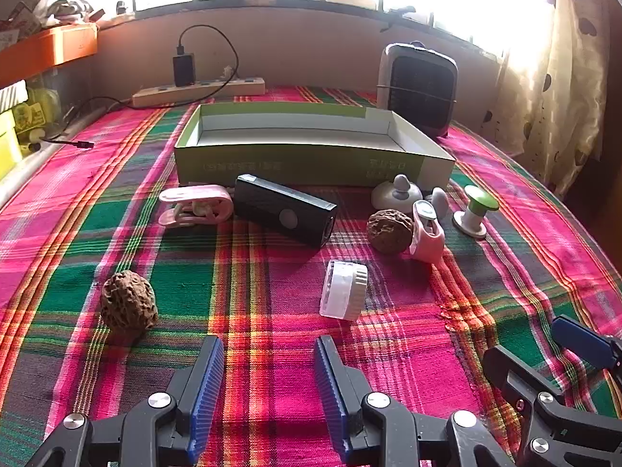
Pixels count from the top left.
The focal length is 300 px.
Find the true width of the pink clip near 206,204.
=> 1.0 in
